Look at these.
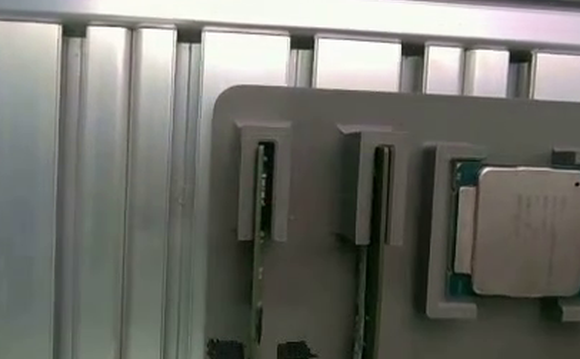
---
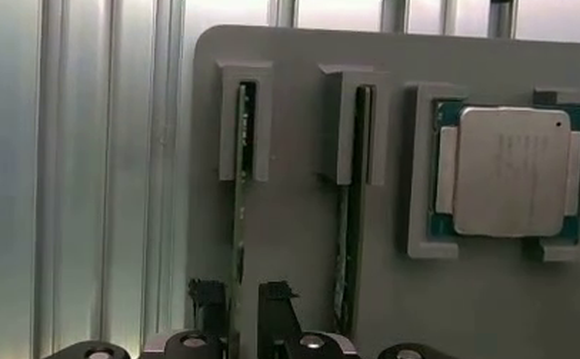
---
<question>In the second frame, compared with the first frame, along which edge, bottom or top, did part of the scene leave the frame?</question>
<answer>top</answer>
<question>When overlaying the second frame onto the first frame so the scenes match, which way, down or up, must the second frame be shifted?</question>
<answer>down</answer>
